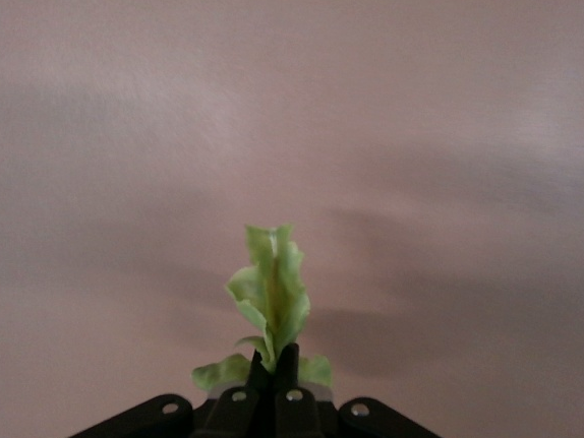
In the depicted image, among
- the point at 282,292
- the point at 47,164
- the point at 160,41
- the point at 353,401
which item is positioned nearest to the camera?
the point at 353,401

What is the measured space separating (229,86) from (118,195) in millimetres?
112

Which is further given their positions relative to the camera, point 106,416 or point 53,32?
point 106,416

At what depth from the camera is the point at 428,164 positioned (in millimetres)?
263

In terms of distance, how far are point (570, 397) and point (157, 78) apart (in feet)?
1.244

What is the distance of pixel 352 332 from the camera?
0.958ft

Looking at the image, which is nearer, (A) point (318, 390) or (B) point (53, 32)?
(A) point (318, 390)

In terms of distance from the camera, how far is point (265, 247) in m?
0.157

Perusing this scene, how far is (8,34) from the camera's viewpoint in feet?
0.894

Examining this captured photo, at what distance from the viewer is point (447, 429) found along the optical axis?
0.302 meters

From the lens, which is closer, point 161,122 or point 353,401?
point 353,401

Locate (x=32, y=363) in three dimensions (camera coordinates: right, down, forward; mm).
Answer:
(-214, 119, 324)

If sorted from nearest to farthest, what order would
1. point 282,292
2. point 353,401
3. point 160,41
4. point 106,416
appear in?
point 353,401
point 282,292
point 160,41
point 106,416

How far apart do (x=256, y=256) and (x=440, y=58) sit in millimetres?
184

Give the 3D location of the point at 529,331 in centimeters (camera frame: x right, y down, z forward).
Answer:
(17.3, 8.2, 28.0)

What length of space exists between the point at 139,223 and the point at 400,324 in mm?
206

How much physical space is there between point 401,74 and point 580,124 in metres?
0.120

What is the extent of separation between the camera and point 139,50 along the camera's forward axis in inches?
10.49

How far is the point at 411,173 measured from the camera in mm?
265

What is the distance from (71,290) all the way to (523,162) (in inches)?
13.45

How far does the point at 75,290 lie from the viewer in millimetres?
307

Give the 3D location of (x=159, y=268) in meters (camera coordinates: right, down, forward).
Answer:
(-0.099, 0.037, 0.297)

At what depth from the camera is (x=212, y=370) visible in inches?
6.30
